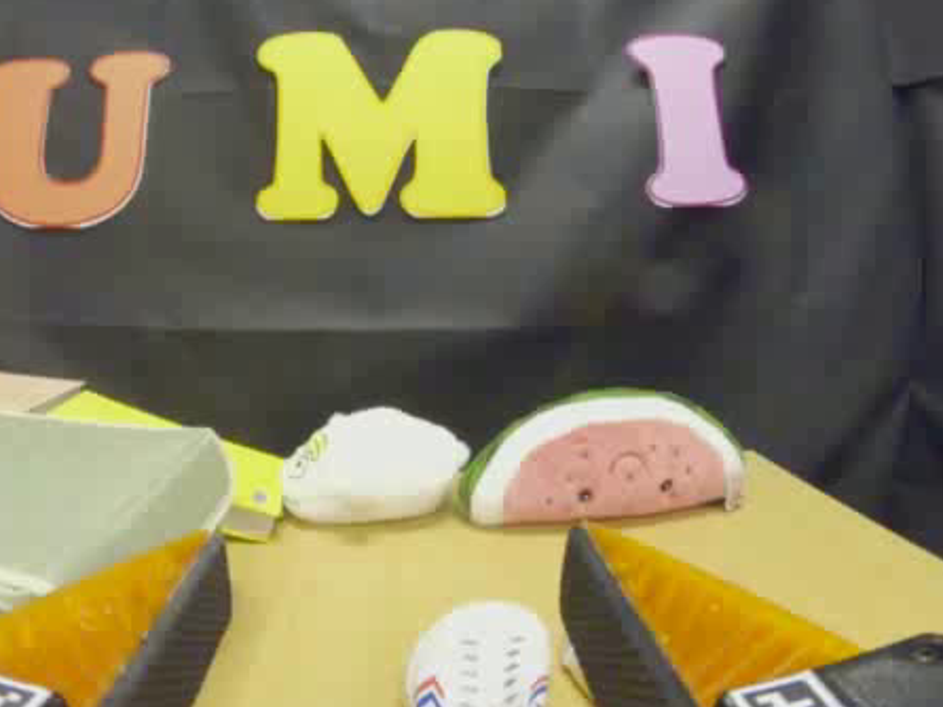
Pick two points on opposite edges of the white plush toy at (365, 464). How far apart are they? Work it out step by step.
Physical size ≈ 17.7 cm
Edges: (286, 464), (464, 464)
Size in the image = 464 - 286 = 178 px
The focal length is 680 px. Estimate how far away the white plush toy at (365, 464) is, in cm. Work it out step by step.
Depth = focal length · physical size / size in the image = 680 · 17.7 / 178 = 67.6 cm
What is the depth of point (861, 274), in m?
0.915
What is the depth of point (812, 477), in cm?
93.8
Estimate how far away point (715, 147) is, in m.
0.938
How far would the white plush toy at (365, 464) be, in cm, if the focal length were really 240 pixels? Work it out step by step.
Depth = focal length · physical size / size in the image = 240 · 17.7 / 178 = 23.9 cm
